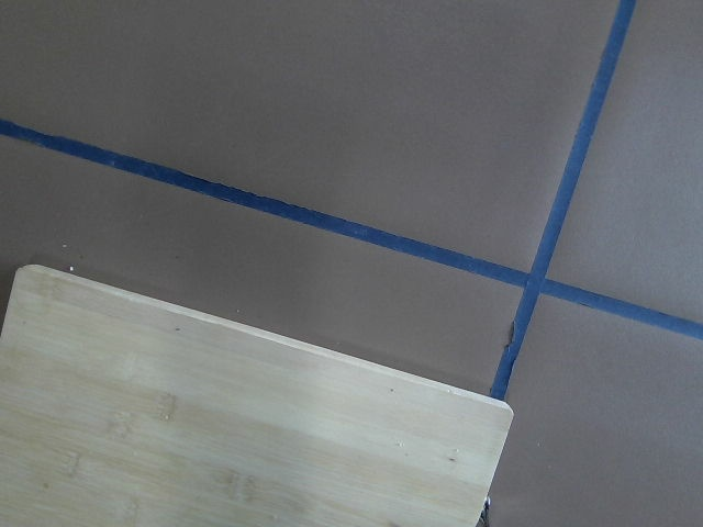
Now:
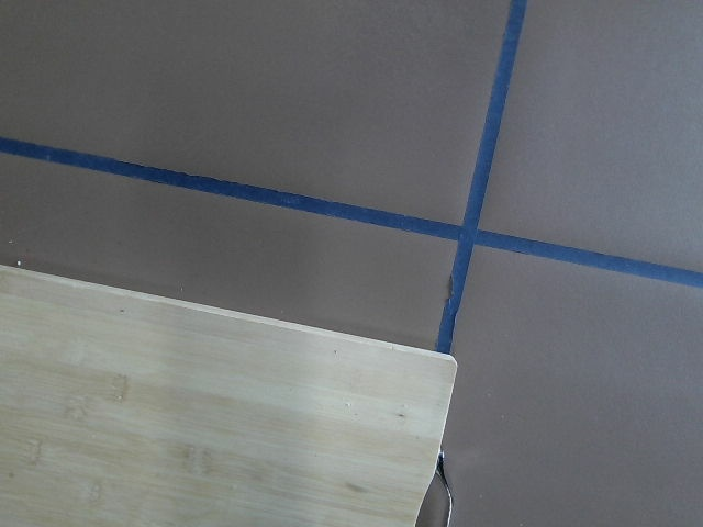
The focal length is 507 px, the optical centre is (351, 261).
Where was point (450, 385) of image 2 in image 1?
[504, 434]
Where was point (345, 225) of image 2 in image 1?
[411, 261]
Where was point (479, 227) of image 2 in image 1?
[547, 276]
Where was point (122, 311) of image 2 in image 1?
[177, 329]
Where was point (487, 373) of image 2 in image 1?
[538, 423]
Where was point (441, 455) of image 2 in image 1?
[487, 502]
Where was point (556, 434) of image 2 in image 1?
[600, 488]
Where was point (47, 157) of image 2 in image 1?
[112, 163]
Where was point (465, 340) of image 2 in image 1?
[519, 388]
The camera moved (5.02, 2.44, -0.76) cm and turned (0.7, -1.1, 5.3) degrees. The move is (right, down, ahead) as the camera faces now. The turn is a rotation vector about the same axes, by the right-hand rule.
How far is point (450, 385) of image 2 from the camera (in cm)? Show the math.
In image 1: (504, 434)
Lens distortion: small
Without the rotation = (504, 434) rotated by (-0.7, 1.1, -5.3) degrees = (531, 427)
Disparity in x = 531 - 450 = 81 px
Pixels from centre = 531 - 351 = 180 px
Depth = (focal length * move right - pixels from centre * move ahead) / disparity = (507 * 5.02 - 180 * (-0.76)) / 81 = (2545.14 - (-136.8)) / 81 = 2681.94 / 81 = 33.1 cm
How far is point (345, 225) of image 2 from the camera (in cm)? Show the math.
In image 1: (411, 261)
Lens distortion: small
Without the rotation = (411, 261) rotated by (-0.7, 1.1, -5.3) degrees = (421, 261)
Disparity in x = 421 - 345 = 76 px
Pixels from centre = 421 - 351 = 70 px
Depth = (focal length * move right - pixels from centre * move ahead) / disparity = (507 * 5.02 - 70 * (-0.76)) / 76 = (2545.14 - (-53.2)) / 76 = 2598.34 / 76 = 34.2 cm
